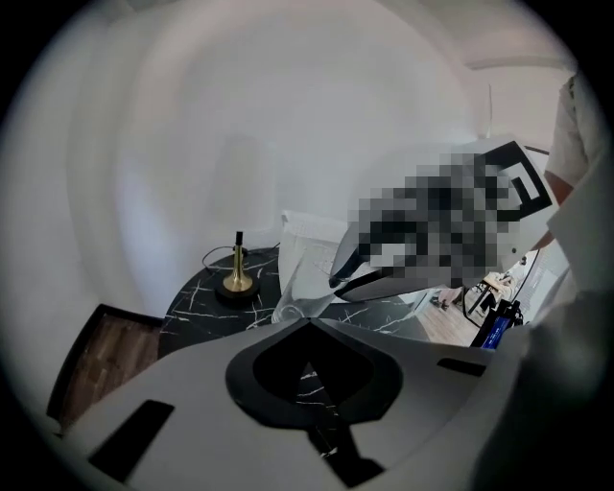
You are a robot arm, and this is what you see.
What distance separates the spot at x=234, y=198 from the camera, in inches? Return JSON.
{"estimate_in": 21.8}

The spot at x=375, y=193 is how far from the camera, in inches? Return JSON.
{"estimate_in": 28.4}

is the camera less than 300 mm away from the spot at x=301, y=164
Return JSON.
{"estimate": false}

